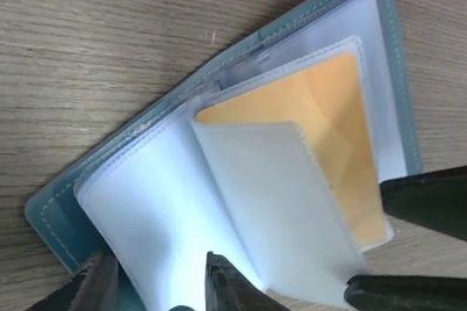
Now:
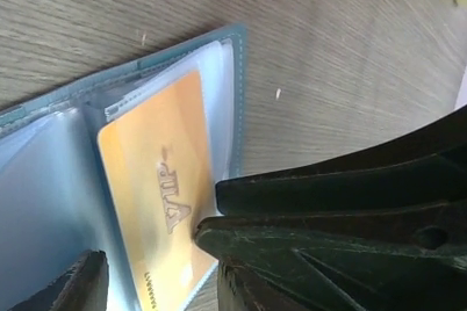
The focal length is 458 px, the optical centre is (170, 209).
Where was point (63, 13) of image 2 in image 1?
[129, 24]
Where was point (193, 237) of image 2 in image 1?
moved
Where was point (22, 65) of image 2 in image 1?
[93, 76]
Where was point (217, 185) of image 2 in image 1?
moved
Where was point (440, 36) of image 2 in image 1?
out of view
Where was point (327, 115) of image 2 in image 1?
[446, 95]
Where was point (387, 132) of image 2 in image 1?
out of view
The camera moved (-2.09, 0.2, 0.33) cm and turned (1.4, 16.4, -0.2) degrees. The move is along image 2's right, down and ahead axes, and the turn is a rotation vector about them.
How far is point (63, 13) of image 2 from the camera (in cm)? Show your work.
Same point in image 1: (129, 24)
Lens distortion: small
With the camera's turn undone = (129, 24) rotated by (-1.4, -16.4, 0.2) degrees = (-9, 24)
Disparity in x = -9 - 63 = -72 px
Pixels from centre = -9 - 170 = -179 px
Depth = (focal length * move right - pixels from centre * move ahead) / disparity = (458 * (-2.09) - (-179) * 0.33) / (-72) = (-957.22 - (-59.07)) / (-72) = -898.15 / (-72) = 12.5 cm
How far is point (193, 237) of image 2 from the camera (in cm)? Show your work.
Same point in image 1: it moved, so can't triangulate
Depth ≈ 17.8 cm
